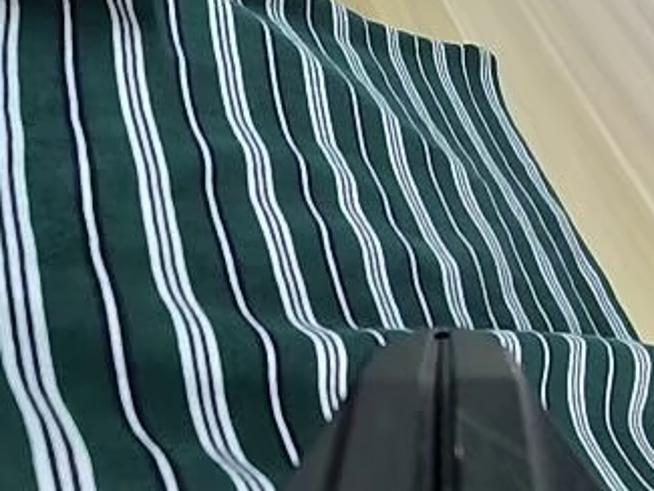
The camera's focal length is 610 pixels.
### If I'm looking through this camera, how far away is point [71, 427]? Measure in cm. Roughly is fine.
16 centimeters

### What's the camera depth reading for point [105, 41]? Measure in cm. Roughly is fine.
24 centimeters

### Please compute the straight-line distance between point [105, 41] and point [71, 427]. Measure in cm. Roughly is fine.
15 centimeters

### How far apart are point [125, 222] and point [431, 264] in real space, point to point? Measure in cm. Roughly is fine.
13 centimeters

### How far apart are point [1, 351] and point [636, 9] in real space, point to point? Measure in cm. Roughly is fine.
67 centimeters

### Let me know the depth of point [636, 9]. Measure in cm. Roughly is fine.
63 centimeters

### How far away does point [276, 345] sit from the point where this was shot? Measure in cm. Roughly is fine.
19 centimeters

